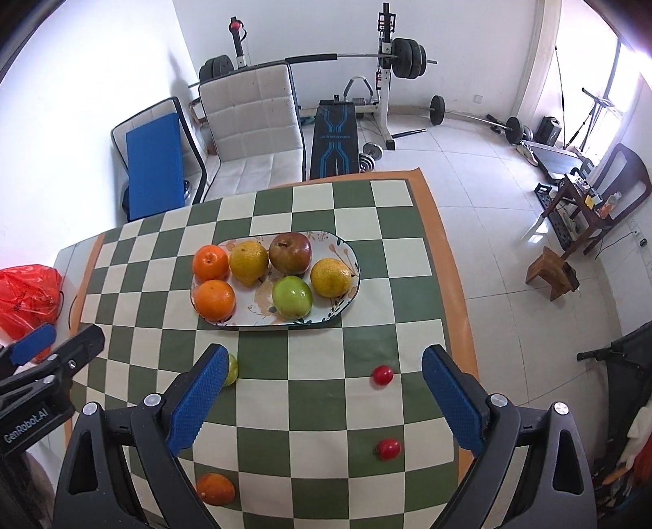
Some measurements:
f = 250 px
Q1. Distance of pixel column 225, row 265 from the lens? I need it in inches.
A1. 15

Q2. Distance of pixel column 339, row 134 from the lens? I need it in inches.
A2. 59

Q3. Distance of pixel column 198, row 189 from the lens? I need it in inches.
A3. 40

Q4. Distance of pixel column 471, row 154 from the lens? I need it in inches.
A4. 66

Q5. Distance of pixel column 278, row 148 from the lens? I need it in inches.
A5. 41

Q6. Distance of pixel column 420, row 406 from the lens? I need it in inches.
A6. 12

